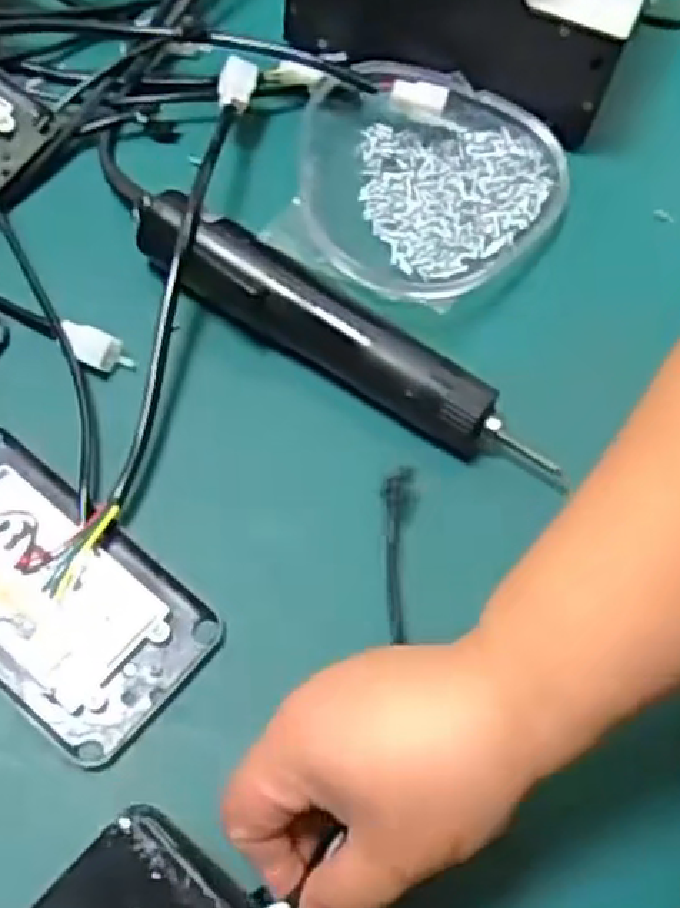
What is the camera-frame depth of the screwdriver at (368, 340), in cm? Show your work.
Edge pixels: (138, 211), (564, 485)
Actual size across the view ≈ 24.5 cm
Size in pixels = √((564 - 138)² + (485 - 211)²) = 507 px
Focal length ≈ 1080 px
Depth = focal length · actual size / size in pixels = 1080 · 24.5 / 507 = 52.2 cm
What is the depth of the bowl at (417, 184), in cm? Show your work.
Edge pixels: (297, 184), (569, 184)
Actual size across the view ≈ 14.3 cm
Size in pixels = 569 - 297 = 272 px
Depth = focal length · actual size / size in pixels = 1080 · 14.3 / 272 = 56.8 cm
